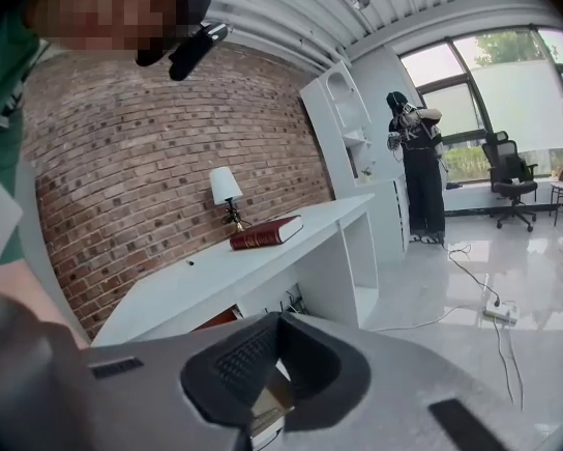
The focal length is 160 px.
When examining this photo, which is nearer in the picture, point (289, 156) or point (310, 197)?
point (289, 156)

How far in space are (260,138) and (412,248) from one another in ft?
5.83

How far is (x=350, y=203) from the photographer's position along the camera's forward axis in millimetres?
751

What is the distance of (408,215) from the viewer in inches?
55.29

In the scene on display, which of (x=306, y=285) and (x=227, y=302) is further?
(x=306, y=285)

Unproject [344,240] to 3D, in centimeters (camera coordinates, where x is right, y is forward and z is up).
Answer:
(28.0, 66.4, -6.3)

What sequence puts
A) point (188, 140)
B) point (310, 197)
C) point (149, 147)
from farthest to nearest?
point (310, 197), point (188, 140), point (149, 147)

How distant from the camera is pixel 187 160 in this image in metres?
0.79

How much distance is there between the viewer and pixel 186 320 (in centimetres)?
23.9

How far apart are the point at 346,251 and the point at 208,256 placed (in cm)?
59.7

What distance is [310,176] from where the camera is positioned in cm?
144.1

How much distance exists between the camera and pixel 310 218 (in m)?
0.70

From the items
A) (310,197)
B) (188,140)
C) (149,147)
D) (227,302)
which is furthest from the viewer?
(310,197)

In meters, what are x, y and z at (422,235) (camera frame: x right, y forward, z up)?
(1.536, 1.352, -0.090)

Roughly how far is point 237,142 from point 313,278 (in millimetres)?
1021

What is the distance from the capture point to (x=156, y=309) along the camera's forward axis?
0.26 meters

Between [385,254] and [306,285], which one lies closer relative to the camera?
[306,285]

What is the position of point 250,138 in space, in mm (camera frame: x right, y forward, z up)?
(-222, 1062, 642)

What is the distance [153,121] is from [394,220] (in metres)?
1.88

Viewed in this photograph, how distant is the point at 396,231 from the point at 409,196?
0.51 m

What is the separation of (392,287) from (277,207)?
1066mm

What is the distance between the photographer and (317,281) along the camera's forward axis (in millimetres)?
872

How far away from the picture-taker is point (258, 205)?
1063mm
